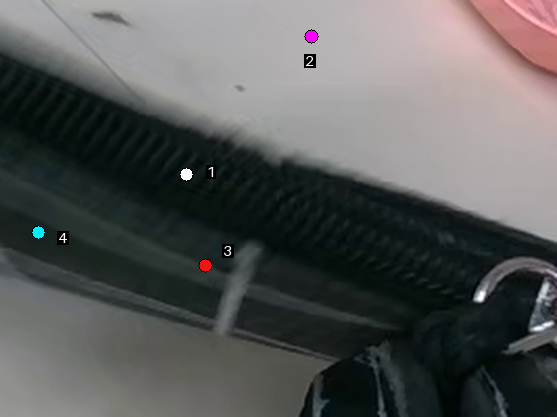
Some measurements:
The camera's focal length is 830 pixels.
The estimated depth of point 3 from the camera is 8.8 centimetres.
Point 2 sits 30.2 centimetres from the camera.
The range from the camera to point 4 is 9.1 centimetres.
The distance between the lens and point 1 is 8.3 centimetres.
